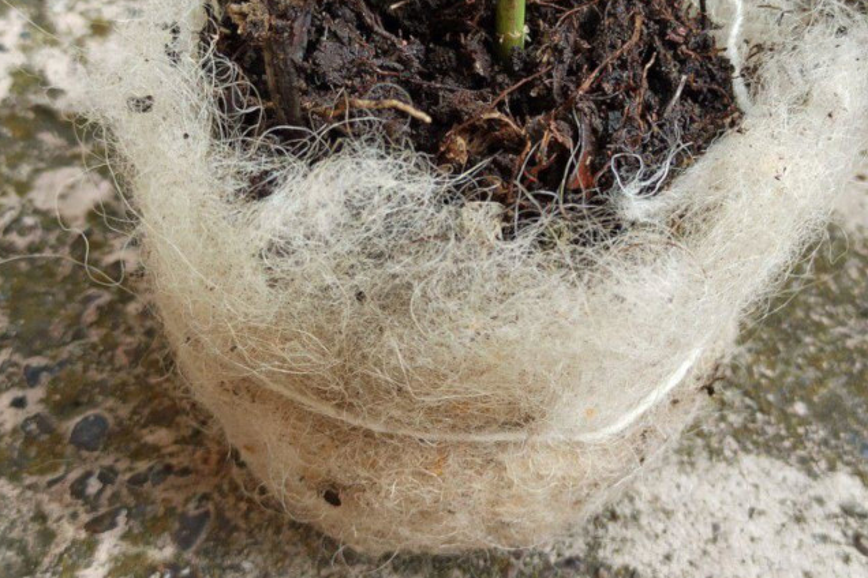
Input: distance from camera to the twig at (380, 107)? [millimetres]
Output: 193mm.
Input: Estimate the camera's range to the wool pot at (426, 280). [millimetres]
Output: 186mm.
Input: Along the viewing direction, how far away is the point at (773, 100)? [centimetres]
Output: 21cm.
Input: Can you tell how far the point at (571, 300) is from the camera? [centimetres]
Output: 19cm.
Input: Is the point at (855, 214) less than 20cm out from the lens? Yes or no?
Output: No.
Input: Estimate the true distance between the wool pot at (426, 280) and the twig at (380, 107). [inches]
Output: 1in.
